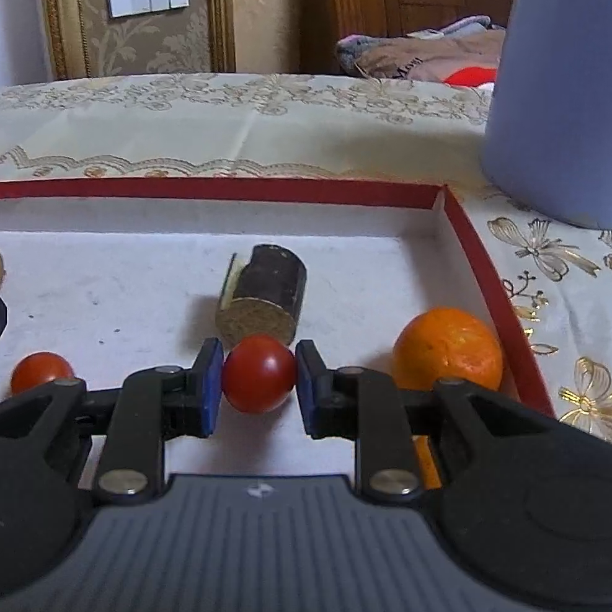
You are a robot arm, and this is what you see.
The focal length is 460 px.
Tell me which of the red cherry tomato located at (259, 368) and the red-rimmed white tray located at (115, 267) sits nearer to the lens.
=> the red cherry tomato
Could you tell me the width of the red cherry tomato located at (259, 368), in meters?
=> 0.021 meters
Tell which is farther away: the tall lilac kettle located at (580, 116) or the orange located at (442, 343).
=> the tall lilac kettle
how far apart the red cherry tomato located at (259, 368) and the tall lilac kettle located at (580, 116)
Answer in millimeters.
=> 270 millimeters
